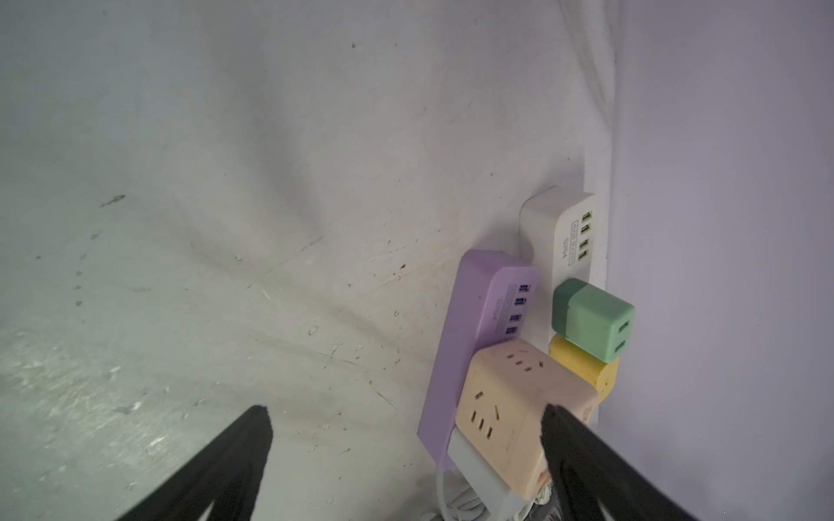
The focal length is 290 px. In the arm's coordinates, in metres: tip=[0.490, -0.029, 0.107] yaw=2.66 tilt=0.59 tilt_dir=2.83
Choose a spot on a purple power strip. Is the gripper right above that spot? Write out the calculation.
Purple power strip: at (496, 281)
Where the gripper would land: (329, 304)
Gap right in the image: about 0.095 m
Gap up in the image: about 0.002 m
Image right, in the arm's axes = (cos(yaw), sin(yaw)) = (cos(2.66), sin(2.66)) = (-0.886, 0.463)
Image up, in the arm's axes = (-sin(yaw), cos(yaw)) = (-0.463, -0.886)
Move = gap right * image right + gap up * image up = 0.095 * (-0.886, 0.463) + 0.002 * (-0.463, -0.886) = (-0.085, 0.042) m
Goal = tip + move = (0.490, -0.029) + (-0.085, 0.042) = (0.405, 0.013) m
Length of the move = sqrt((-0.085)^2 + 0.042^2) = 0.095 m
Lined up (within 0.02 m)? 0.095 >= 0.02, so no
